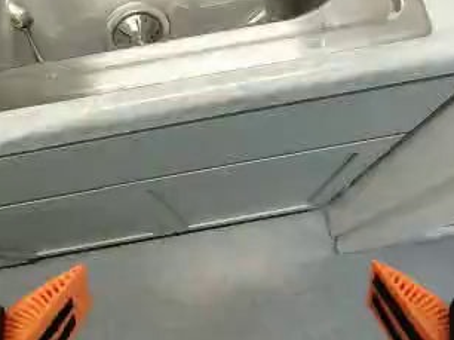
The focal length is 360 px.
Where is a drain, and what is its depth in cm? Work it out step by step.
Pixel: (134, 24)
Opposite edges: (108, 29), (167, 19)
Span in pixels = sqrt((167 - 108)**2 + (29 - 19)**2) = 60 px
True span ~ 9.5 cm
Distance from the camera = focal length * true span / span in pixels = 360 * 9.5 / 60 = 57.0 cm
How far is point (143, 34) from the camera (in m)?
0.564
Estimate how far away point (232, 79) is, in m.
0.315
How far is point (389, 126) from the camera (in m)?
0.465
